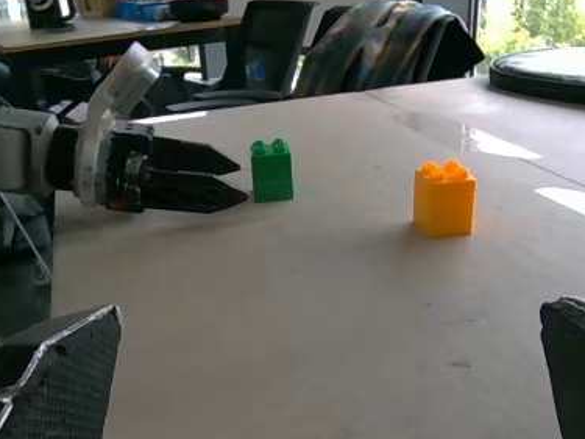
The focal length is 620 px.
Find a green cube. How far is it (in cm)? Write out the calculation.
Location: (270, 158)
Edge pixels: (270, 146), (274, 201)
Apparent size = √((274 − 270)² + (201 − 146)²) = 55 px
Physical size ≈ 4.1 cm
Depth = focal length × physical size ÷ apparent size = 620 × 4.1 ÷ 55 = 46.2 cm
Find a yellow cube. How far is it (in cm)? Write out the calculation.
Location: (443, 189)
Edge pixels: (445, 164), (445, 235)
Apparent size = 235 − 164 = 71 px
Physical size ≈ 4.4 cm
Depth = focal length × physical size ÷ apparent size = 620 × 4.4 ÷ 71 = 38.4 cm
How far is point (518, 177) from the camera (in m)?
0.476
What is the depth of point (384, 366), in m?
0.275
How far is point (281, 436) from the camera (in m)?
0.240
